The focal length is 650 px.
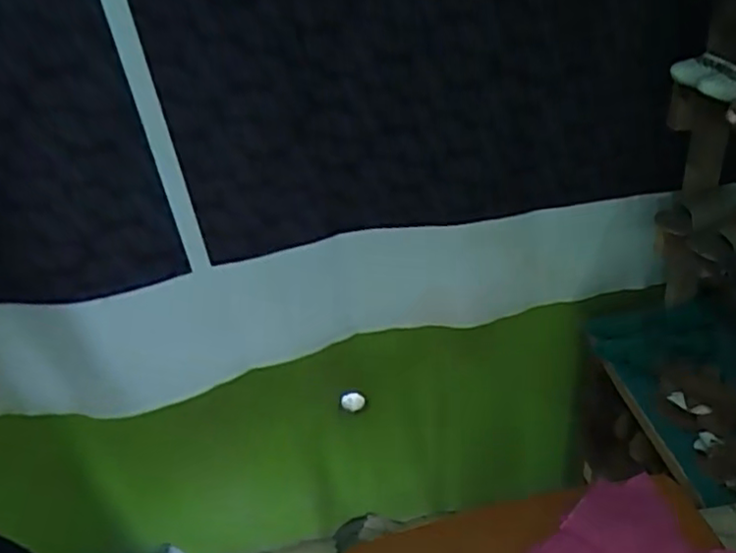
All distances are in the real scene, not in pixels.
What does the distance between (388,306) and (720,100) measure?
0.69m

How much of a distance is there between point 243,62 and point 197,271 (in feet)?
1.17

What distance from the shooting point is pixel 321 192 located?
3.865 ft

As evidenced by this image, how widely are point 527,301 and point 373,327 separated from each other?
1.004 feet

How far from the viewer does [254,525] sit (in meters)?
1.60

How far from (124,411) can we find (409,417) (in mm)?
545

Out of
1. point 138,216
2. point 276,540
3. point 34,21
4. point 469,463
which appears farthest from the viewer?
point 276,540

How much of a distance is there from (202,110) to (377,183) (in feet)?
0.95

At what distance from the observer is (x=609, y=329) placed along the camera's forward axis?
1.31 metres

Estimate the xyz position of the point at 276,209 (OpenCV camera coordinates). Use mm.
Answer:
(-143, -110, 1159)

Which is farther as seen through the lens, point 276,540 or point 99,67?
point 276,540

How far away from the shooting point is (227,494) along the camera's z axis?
1547 mm

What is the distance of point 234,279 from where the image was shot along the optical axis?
1.20 meters

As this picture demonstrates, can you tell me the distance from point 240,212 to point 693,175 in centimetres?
75.9

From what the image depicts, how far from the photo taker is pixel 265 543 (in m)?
1.63

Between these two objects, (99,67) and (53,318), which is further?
(53,318)

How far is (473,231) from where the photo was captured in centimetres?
116.4

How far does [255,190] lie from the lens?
114.3cm

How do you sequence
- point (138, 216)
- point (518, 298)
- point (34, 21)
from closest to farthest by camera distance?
1. point (34, 21)
2. point (138, 216)
3. point (518, 298)

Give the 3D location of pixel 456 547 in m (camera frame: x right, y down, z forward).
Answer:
(0.108, 0.332, 0.775)

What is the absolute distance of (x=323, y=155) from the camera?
117.4cm

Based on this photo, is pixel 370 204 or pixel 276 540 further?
pixel 276 540

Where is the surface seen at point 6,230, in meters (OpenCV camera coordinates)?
(-0.528, -0.064, 1.137)
